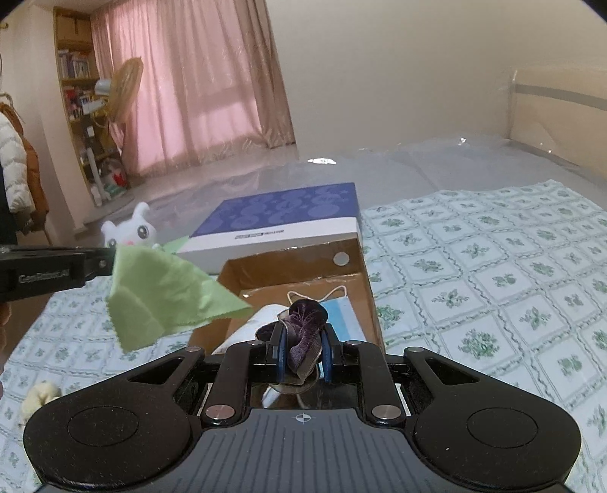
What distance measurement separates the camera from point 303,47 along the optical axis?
1002 millimetres

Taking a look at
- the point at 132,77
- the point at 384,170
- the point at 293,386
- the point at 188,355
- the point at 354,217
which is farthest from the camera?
the point at 132,77

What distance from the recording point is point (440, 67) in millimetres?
1032

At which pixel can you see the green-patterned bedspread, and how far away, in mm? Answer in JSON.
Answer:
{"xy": [492, 272], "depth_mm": 374}

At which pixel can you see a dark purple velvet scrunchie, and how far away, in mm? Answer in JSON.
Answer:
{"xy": [306, 333], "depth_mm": 125}

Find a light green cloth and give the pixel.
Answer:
(163, 300)

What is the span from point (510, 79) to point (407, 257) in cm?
151.5

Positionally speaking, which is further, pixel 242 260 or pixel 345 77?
pixel 345 77

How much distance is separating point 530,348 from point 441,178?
0.642 metres

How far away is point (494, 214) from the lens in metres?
0.518

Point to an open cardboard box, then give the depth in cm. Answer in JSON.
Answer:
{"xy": [300, 261], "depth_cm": 45.3}

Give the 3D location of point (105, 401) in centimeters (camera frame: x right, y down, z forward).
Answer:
(-4.8, 3.4, 5.1)

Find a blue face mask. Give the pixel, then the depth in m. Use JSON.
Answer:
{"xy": [342, 316], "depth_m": 0.365}

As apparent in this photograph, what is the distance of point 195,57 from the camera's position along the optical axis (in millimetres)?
1555

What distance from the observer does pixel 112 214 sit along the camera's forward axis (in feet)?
4.446

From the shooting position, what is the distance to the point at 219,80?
167.1 cm

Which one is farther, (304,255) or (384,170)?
(384,170)

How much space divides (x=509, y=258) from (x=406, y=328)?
0.242m

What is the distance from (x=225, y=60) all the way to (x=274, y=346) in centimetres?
216.6

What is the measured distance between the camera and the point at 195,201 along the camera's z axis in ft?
3.333

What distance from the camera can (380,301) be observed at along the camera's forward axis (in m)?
0.387

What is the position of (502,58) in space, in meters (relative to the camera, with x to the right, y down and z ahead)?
(1.093, -1.116, 0.943)
